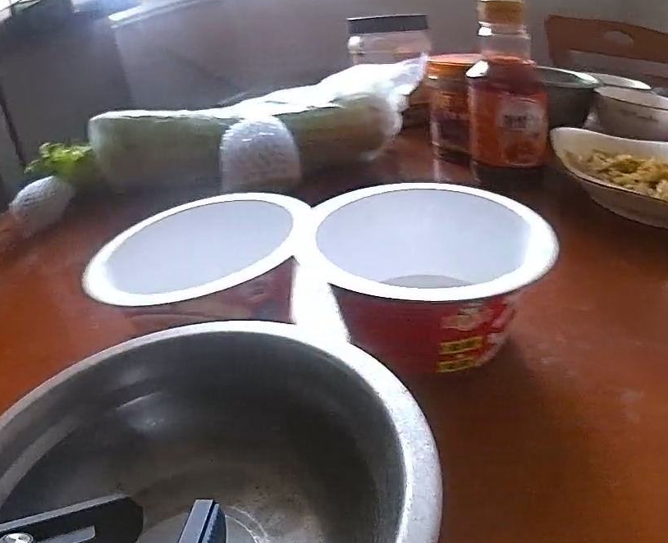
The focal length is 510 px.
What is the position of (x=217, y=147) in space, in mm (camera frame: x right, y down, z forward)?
(-98, -111, 426)

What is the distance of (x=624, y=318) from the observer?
23.2 cm

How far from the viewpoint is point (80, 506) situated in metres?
0.12

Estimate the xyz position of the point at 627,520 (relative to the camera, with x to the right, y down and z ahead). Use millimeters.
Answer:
(103, 78, 137)

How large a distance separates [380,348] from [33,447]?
0.14 metres

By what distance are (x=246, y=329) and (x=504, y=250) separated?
0.13 metres

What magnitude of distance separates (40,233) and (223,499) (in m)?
0.42

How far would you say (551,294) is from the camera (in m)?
0.26

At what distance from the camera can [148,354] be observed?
16.3 centimetres

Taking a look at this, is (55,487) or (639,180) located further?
(639,180)

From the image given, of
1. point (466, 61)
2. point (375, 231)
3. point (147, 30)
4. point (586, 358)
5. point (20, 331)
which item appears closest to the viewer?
point (586, 358)

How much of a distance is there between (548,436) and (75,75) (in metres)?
1.30

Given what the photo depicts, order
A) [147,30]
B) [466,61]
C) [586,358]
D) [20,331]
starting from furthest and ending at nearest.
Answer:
1. [147,30]
2. [466,61]
3. [20,331]
4. [586,358]

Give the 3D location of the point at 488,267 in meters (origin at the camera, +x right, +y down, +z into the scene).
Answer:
(0.075, -0.004, 0.240)

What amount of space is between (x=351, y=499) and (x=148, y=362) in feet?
0.27

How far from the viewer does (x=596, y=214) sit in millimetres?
339

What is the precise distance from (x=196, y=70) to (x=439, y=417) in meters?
1.41

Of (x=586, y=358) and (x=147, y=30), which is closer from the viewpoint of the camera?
(x=586, y=358)

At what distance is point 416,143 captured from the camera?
51.0 centimetres

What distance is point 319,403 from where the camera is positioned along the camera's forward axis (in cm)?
14.5

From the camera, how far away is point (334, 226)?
23.9cm

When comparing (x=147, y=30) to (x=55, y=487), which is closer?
(x=55, y=487)

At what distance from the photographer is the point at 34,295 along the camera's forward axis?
1.103ft
